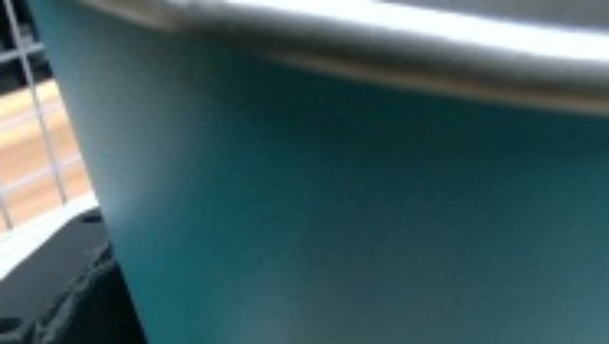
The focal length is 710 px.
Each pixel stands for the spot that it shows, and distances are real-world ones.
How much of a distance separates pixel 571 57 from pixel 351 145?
0.012 metres

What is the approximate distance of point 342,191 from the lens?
1.56 inches

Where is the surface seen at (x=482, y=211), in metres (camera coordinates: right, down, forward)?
(0.010, 0.002, 0.038)

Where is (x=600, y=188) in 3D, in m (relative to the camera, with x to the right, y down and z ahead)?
(0.015, 0.001, 0.035)

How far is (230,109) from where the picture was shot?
3.9 cm

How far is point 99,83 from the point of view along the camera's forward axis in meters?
0.046

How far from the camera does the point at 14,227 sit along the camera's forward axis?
33.4 centimetres

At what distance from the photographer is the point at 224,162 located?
0.042 metres

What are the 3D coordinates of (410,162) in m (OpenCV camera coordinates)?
(0.006, 0.000, 0.037)

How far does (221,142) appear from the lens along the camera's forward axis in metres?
0.041

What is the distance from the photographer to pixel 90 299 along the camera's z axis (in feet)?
0.257

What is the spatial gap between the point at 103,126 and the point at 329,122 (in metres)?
0.019

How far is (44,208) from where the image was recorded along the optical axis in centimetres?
34.8

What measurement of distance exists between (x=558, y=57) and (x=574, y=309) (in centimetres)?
1.8

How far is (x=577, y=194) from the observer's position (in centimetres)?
3.6

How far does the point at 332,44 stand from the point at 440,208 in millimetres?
11

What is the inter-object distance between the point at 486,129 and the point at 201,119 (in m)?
0.016
